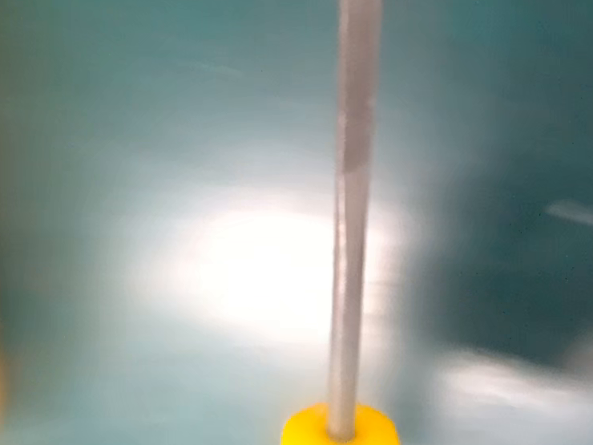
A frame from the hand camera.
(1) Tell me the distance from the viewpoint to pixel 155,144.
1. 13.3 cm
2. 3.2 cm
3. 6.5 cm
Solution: 1
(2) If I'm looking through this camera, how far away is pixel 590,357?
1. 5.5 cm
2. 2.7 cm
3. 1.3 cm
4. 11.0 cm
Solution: 4
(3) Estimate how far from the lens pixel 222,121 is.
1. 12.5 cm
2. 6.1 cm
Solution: 1
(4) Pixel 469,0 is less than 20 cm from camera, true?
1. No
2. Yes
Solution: 2
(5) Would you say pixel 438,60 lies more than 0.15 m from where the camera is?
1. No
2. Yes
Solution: 1
